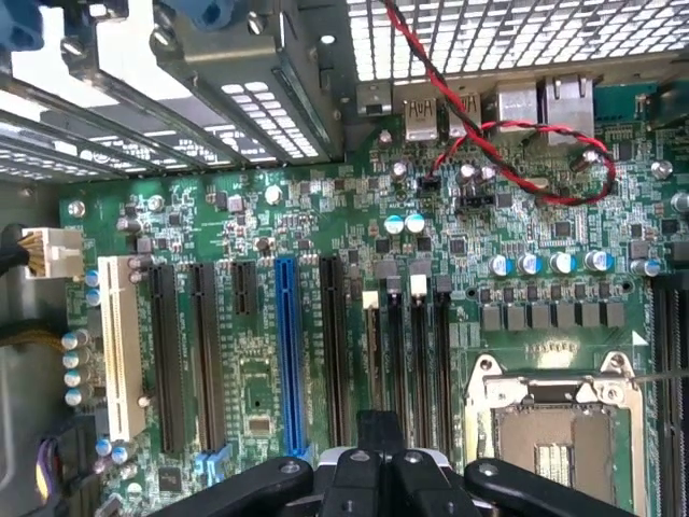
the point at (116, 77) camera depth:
0.097 m.
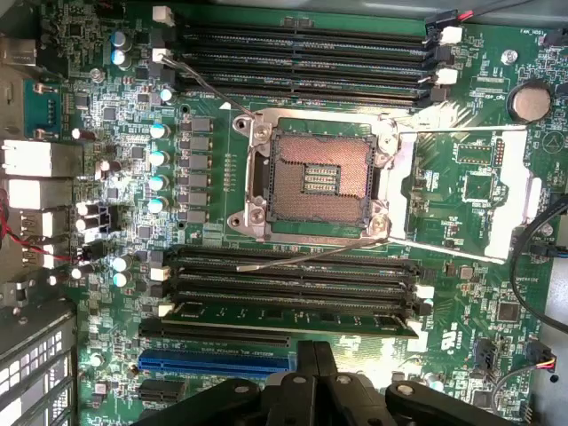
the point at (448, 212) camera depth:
0.205 m.
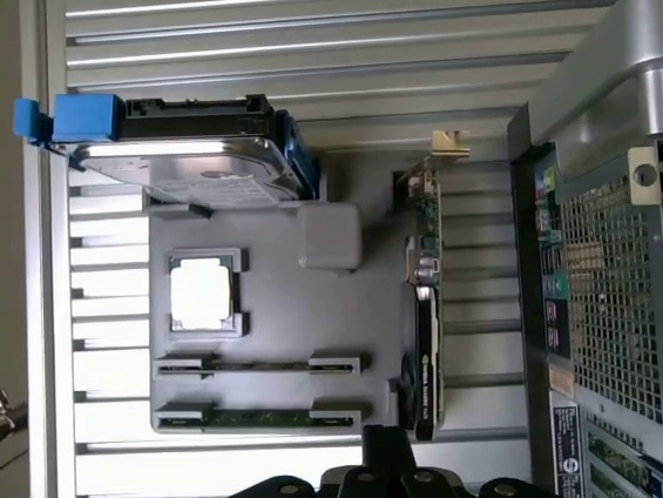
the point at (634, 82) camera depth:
0.191 m.
